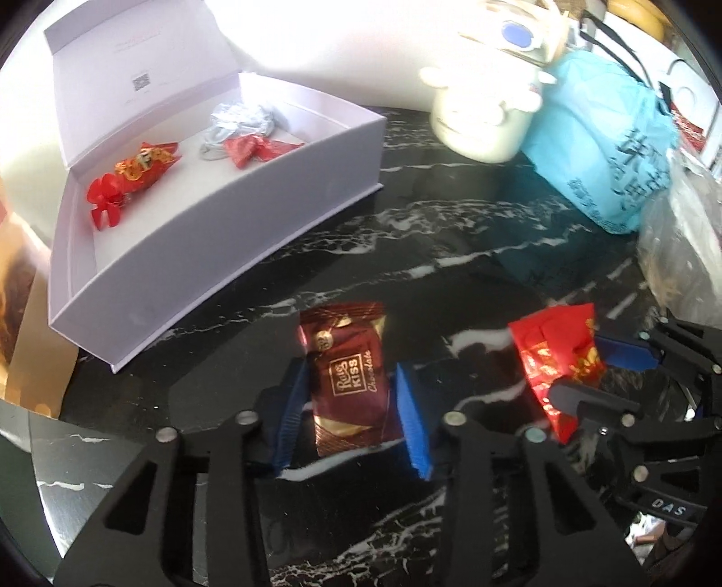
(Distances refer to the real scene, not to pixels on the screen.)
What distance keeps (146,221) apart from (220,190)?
12.6cm

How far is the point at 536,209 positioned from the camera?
0.660 feet

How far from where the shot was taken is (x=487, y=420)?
0.380ft

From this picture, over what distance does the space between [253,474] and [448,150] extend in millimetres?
285

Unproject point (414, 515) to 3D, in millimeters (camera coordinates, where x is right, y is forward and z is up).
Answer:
(28, 92, -102)

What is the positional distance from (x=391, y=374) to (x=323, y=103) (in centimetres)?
19.5

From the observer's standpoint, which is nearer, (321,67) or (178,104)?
(178,104)

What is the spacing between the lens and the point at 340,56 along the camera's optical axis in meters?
0.228

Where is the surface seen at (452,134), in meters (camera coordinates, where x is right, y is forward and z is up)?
(0.092, 0.212, 0.141)

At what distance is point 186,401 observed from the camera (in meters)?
0.114

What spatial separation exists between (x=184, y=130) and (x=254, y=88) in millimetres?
91

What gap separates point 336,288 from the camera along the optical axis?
152 millimetres

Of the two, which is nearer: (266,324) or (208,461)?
(208,461)

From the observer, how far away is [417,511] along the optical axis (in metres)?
0.094

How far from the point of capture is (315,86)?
0.262 metres

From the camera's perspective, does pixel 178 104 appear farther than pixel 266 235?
Yes

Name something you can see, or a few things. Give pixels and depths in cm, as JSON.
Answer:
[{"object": "crumpled silver wrapper", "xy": [239, 117], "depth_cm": 20.8}, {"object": "red twisted candy", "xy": [131, 176], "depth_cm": 16.4}, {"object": "black marble table", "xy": [451, 235], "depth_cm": 17.6}, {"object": "dark red chocolate packet", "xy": [348, 379], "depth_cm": 11.3}, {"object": "small red candy", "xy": [253, 149], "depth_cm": 20.0}, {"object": "open white box", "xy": [253, 189], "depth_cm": 12.1}]

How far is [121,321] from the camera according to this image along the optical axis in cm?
10.4
